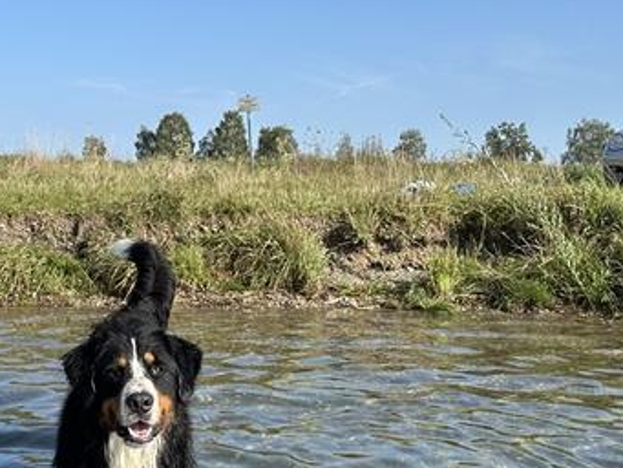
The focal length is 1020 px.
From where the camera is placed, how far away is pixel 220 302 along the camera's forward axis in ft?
43.4

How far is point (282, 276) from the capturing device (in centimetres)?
1366

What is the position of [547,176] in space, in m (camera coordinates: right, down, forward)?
(3.73, -0.89, 17.11)

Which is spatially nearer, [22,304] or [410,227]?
[22,304]

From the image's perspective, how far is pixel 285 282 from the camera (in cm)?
1370

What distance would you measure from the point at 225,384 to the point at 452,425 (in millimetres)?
2094

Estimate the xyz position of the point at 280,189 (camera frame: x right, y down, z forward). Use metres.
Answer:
(-0.50, -0.69, 16.23)

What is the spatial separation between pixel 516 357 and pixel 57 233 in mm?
7570

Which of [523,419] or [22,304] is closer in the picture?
[523,419]

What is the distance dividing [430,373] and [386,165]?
11654 millimetres

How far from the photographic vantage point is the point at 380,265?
14624 millimetres

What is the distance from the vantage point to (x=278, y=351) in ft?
32.8

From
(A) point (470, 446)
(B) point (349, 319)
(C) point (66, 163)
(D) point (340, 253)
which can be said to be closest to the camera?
(A) point (470, 446)

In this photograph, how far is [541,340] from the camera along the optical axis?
36.1 feet

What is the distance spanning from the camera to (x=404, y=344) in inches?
416

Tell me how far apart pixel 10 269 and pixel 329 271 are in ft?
14.2

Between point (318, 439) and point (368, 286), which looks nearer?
point (318, 439)

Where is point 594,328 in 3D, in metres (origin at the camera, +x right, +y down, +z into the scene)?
(3.19, 1.09, 12.06)

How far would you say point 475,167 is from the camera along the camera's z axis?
18.3 meters

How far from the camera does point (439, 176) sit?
17.7 metres

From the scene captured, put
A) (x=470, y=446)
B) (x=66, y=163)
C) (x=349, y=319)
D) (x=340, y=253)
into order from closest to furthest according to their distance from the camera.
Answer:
1. (x=470, y=446)
2. (x=349, y=319)
3. (x=340, y=253)
4. (x=66, y=163)

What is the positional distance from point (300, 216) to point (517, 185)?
11.1ft

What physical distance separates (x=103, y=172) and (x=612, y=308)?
974 centimetres
